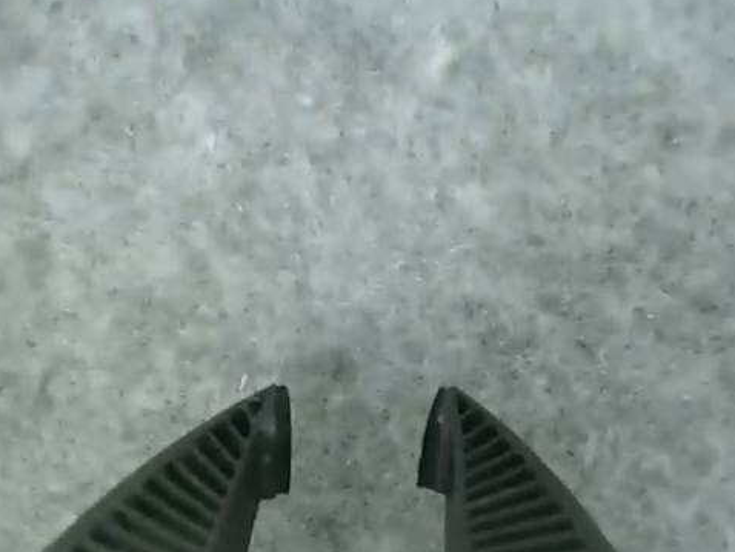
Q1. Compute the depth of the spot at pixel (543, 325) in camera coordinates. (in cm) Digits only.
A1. 16.2

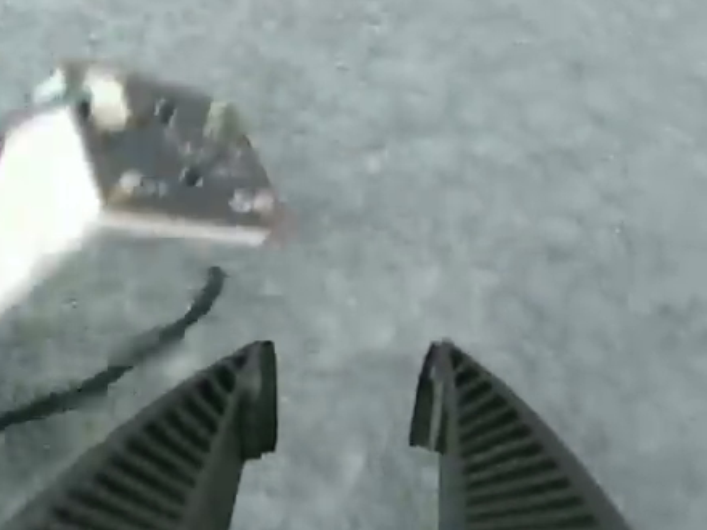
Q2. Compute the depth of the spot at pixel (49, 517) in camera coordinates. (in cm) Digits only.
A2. 8.7

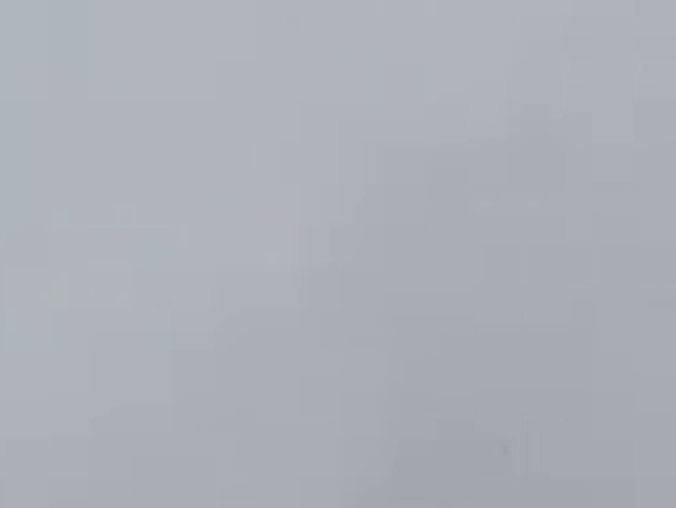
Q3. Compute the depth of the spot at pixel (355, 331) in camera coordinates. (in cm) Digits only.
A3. 46.8

